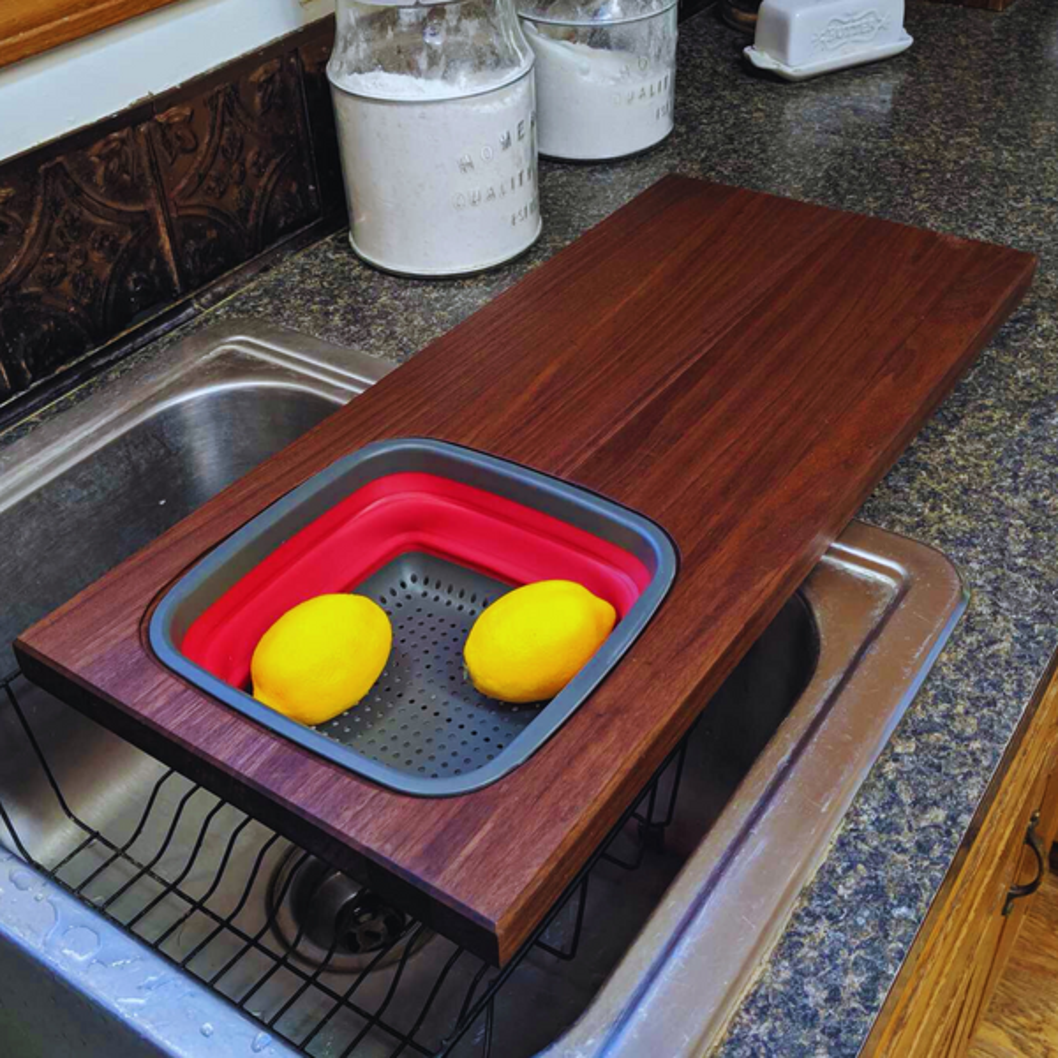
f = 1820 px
Tell me how far it is between the flour in jar at (x=438, y=170) and the yellow lemon at (x=536, y=640). Measure in centimetres. Number only.

40.7

What's the distance from my viewpoint to the spot at (x=921, y=270), in centimetres? Number only.

120.7

From this vantage point, how far off is the flour in jar at (x=438, y=170), in centimetres? Number only.

121.7

Camera distance of the spot at (x=1043, y=221), in centimetres? Number only.

136.3

